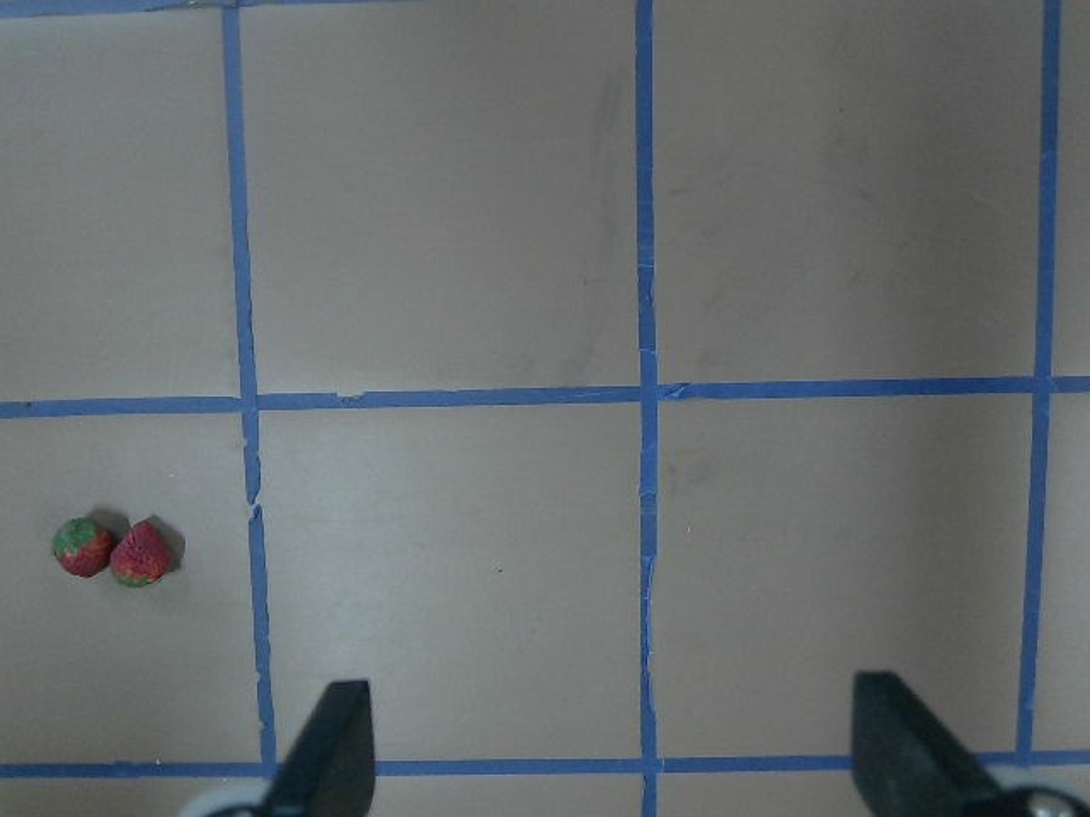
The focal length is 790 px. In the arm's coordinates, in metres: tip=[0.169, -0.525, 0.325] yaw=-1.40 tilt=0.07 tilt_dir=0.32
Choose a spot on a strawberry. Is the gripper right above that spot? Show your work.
Strawberry: at (142, 557)
Spot straight below the gripper: (579, 486)
Gap right in the image ≈ -0.261 m
Gap up in the image ≈ -0.034 m
Image right, in the arm's axes = (cos(yaw), sin(yaw)) = (cos(-1.40), sin(-1.40)) = (0.170, -0.985)
Image up, in the arm's axes = (-sin(yaw), cos(yaw)) = (0.985, 0.170)
Move = gap right * image right + gap up * image up = -0.261 * (0.170, -0.985) + (-0.034) * (0.985, 0.170) = (-0.078, 0.251) m
Target = tip + move = (0.169, -0.525) + (-0.078, 0.251) = (0.091, -0.274) m
Distance to move = sqrt((-0.078)^2 + 0.251^2) = 0.263 m
Lined up (within 0.02 m)? 0.263 >= 0.02, so no
